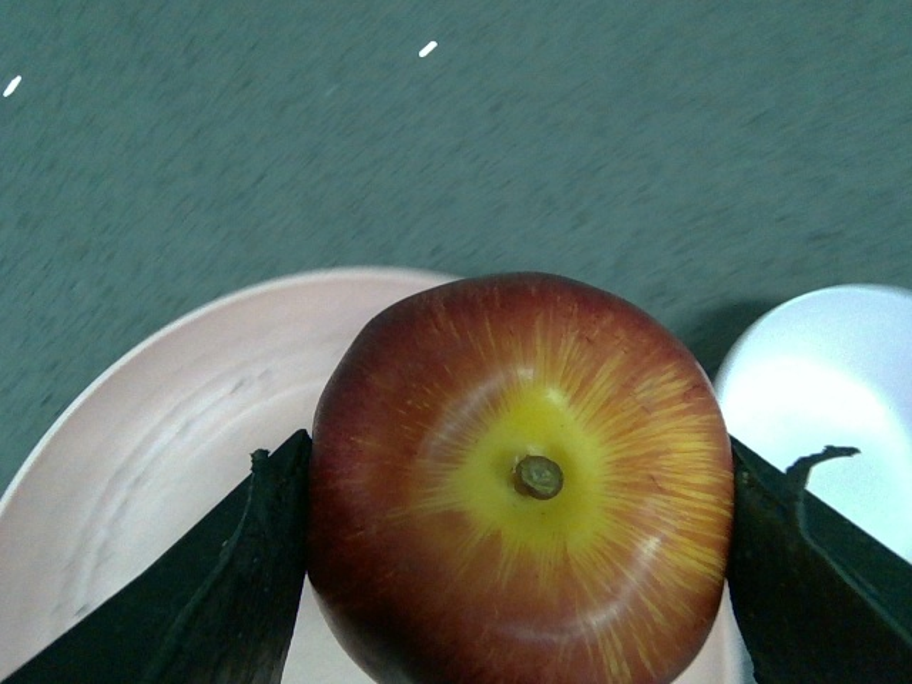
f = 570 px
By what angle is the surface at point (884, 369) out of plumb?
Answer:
about 33°
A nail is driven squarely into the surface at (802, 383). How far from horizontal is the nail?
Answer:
about 72°
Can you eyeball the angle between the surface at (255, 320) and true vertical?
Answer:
about 52°
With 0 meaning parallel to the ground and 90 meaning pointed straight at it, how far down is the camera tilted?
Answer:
about 70°
